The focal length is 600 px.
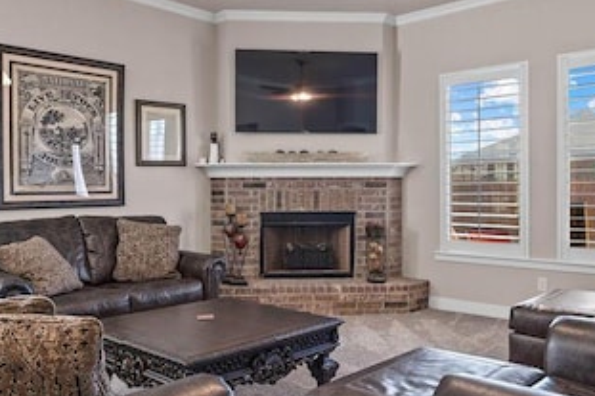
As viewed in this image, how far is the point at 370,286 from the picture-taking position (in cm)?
541

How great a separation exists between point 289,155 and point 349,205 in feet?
2.47

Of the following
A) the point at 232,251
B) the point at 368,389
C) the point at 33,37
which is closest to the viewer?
the point at 368,389

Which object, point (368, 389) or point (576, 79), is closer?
point (368, 389)

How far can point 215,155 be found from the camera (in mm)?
5793

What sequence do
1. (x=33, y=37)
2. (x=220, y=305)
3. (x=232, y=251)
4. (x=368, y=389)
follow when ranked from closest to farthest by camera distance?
(x=368, y=389) → (x=220, y=305) → (x=33, y=37) → (x=232, y=251)

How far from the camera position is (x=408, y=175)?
5.89 meters

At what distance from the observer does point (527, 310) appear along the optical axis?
3.09 m

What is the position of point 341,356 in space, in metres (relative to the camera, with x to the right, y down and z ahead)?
(0.30, 1.08, 4.06)

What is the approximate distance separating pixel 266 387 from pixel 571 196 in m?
2.99

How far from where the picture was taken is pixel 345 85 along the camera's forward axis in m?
5.82

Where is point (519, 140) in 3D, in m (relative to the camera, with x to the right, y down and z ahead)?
(1.93, -0.50, 5.12)

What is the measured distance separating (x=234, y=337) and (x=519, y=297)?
316 centimetres

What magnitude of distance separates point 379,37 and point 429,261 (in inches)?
88.2

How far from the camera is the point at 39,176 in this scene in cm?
476

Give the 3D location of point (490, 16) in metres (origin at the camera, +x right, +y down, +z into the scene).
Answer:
(1.73, -1.63, 5.26)

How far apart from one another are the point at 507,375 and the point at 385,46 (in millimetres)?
4221

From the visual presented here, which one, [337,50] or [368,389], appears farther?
[337,50]

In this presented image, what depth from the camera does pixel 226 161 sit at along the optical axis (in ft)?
19.3

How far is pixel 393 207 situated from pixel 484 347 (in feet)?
6.10

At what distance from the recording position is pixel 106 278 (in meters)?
4.64

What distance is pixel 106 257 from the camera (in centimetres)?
466
